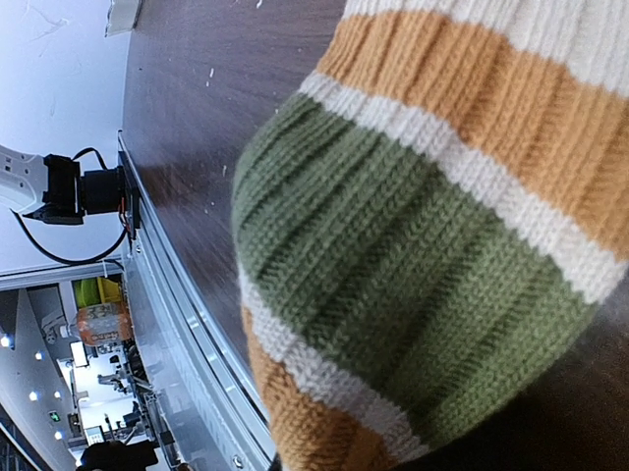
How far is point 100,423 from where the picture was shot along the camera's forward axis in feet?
8.494

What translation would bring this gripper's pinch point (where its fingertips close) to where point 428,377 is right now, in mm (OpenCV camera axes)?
(17, -30, -41)

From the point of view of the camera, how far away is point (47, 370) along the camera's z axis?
104.56 inches

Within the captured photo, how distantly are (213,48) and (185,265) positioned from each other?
13.9 cm

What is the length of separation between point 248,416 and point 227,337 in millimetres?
45

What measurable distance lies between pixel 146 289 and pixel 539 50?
1.358 feet

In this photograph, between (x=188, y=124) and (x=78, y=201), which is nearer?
(x=188, y=124)

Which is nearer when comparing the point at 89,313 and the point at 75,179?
the point at 75,179

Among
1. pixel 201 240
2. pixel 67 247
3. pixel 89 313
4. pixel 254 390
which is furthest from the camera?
pixel 89 313

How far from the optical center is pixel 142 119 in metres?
0.311

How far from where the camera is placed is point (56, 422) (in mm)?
2360

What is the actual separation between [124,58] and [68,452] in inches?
151.83

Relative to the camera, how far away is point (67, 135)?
0.496m

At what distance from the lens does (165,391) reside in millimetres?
432

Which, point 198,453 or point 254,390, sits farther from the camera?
point 198,453

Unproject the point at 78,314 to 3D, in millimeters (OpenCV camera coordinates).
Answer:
(-612, 206, 675)

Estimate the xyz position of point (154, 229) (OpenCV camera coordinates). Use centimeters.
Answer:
(-15.6, -0.4, 29.0)

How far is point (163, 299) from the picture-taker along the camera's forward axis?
274mm

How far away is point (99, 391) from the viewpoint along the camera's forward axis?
9.310ft

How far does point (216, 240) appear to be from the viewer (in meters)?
0.156

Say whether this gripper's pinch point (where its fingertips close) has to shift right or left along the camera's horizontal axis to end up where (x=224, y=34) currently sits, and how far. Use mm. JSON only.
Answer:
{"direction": "left", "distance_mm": 45}

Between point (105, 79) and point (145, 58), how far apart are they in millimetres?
312

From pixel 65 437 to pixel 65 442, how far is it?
67 mm

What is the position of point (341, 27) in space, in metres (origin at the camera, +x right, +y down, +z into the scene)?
(0.005, -0.050, 0.071)

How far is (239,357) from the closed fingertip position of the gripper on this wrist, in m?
0.076

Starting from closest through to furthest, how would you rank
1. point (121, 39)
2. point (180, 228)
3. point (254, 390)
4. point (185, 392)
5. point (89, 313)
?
point (254, 390) < point (180, 228) < point (185, 392) < point (121, 39) < point (89, 313)

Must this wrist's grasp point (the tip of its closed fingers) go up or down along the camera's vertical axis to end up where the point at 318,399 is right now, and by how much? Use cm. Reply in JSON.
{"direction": "up", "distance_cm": 2.7}
